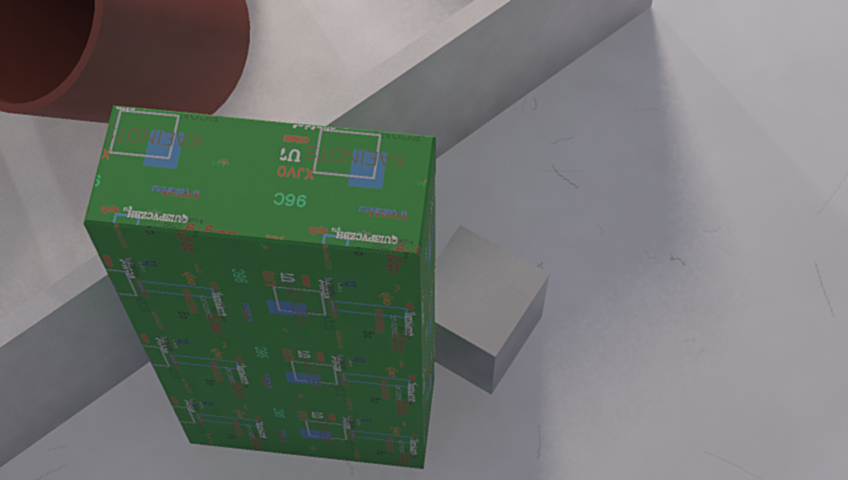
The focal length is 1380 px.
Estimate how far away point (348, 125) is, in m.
0.480
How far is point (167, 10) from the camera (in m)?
0.450
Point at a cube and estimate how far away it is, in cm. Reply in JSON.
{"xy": [484, 307], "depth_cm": 48.0}
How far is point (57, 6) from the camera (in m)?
0.496
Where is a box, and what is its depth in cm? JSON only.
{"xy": [276, 278], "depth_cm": 36.0}
